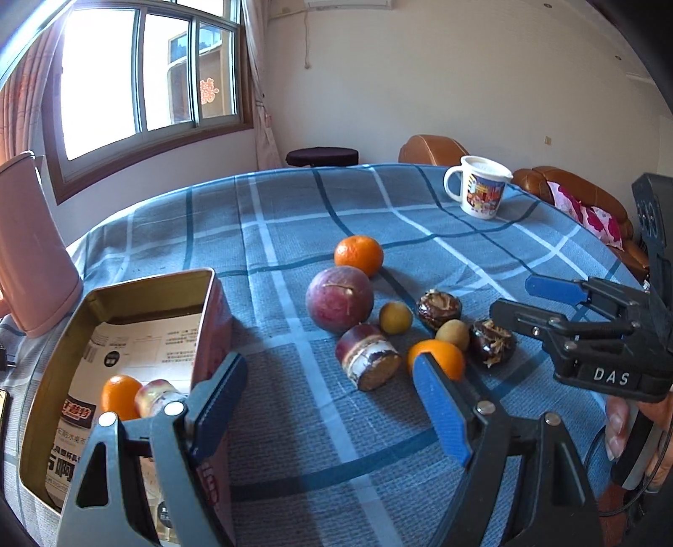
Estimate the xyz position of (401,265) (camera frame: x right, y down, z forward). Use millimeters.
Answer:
(79, -25, 273)

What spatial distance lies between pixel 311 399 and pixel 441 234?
0.929ft

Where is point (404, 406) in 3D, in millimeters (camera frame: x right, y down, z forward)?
(48, 75, 147)

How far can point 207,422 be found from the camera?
7.0 centimetres

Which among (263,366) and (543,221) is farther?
(543,221)

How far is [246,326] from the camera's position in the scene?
204mm

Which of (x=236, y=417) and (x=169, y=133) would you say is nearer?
(x=236, y=417)

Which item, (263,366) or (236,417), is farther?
(263,366)

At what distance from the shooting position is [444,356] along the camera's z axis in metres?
0.142

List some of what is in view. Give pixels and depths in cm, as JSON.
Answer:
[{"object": "mandarin", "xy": [359, 254], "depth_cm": 23.7}, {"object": "gold tin tray", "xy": [210, 290], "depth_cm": 16.5}, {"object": "dark stool", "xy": [321, 156], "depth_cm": 181.4}, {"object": "round purple fruit", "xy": [338, 298], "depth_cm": 17.0}]

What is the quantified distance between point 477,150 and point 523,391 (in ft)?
8.611

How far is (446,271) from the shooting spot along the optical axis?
0.263 metres

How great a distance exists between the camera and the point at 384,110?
6.261ft

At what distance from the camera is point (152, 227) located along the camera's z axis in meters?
0.307

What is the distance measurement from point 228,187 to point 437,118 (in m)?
2.357

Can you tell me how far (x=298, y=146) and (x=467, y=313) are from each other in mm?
2517

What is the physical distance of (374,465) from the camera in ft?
0.381

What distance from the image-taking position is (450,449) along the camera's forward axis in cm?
6.5
